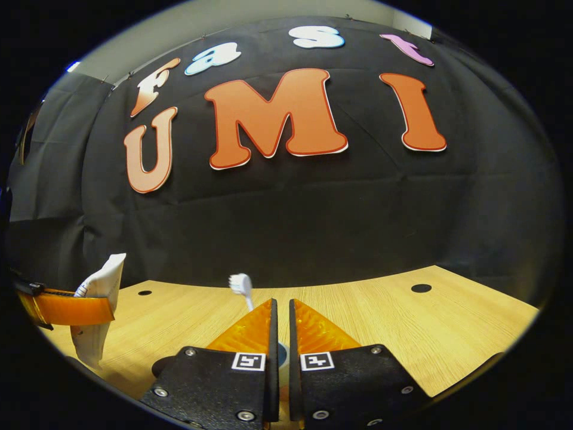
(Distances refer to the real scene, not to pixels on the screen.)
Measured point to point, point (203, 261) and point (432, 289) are 0.788 m apart.
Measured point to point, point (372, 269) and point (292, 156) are 0.498 m apart.
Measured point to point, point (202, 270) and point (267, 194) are 0.392 m apart.
